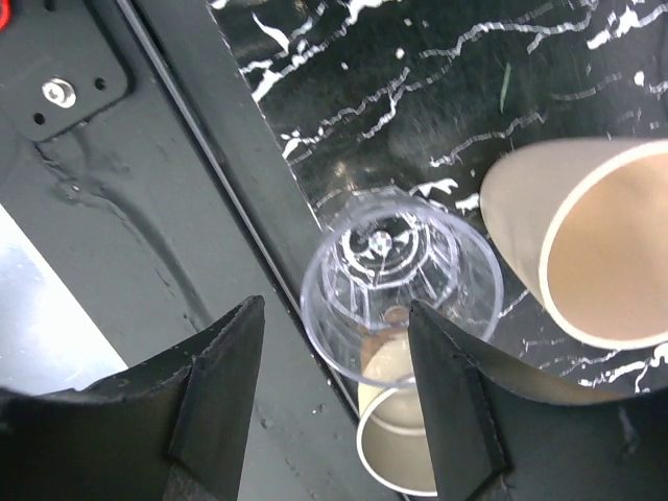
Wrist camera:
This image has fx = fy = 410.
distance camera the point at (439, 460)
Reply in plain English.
Along the camera's viewing axis, the point at (439, 460) is 4.1 in out.
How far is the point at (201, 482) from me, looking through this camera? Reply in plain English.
The camera's distance to the point at (201, 482) comes out to 3.3 in.
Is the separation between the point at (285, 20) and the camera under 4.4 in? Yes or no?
No
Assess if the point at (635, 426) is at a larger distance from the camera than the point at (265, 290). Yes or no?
No
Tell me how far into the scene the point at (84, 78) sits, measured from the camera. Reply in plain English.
From the viewpoint of this photo, the point at (84, 78) is 8.3 in away.
